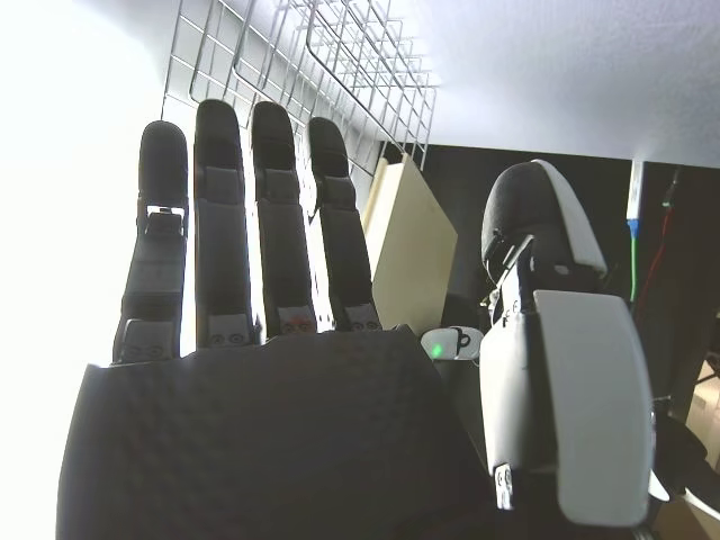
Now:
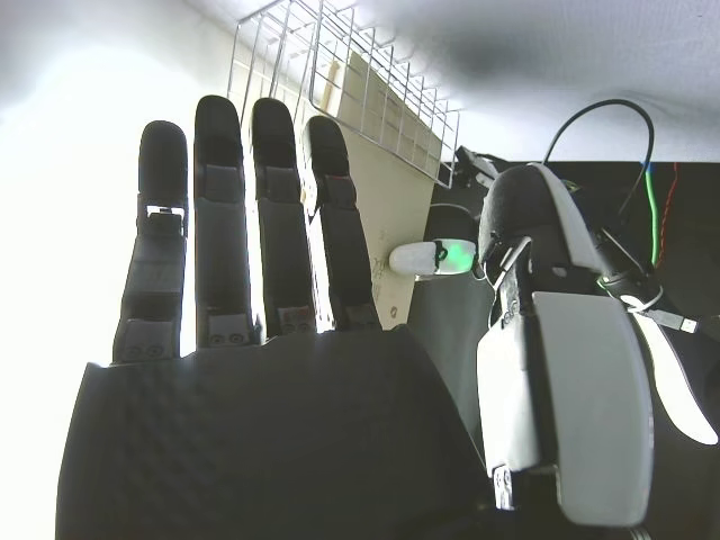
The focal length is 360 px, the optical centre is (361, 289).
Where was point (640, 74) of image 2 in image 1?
[630, 60]
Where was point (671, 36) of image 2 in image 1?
[670, 18]
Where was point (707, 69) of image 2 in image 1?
[698, 60]
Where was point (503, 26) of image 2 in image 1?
out of view
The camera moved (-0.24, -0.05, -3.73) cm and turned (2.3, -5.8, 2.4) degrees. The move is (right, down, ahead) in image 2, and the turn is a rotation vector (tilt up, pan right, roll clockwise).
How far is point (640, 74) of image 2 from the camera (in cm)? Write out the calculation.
Match in image 1: (630, 60)
Lens distortion: too large to triangulate
Depth ≈ 33.9 cm
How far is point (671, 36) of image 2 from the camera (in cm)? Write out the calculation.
Match in image 1: (670, 18)
Lens distortion: too large to triangulate
Depth ≈ 27.7 cm
